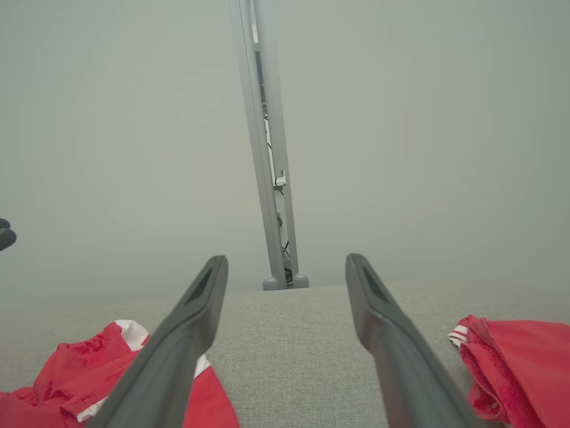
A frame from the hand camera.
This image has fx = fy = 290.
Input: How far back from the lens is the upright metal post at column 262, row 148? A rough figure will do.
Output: The upright metal post at column 262, row 148 has a depth from the camera of 65 centimetres.
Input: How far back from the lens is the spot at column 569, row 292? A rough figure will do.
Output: The spot at column 569, row 292 has a depth from the camera of 69 centimetres.
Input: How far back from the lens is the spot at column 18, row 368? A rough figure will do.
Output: The spot at column 18, row 368 has a depth from the camera of 31 centimetres.
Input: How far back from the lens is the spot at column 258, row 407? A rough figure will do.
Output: The spot at column 258, row 407 has a depth from the camera of 24 centimetres.
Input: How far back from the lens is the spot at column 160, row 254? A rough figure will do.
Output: The spot at column 160, row 254 has a depth from the camera of 72 centimetres.
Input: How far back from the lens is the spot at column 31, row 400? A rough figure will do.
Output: The spot at column 31, row 400 has a depth from the camera of 22 centimetres.
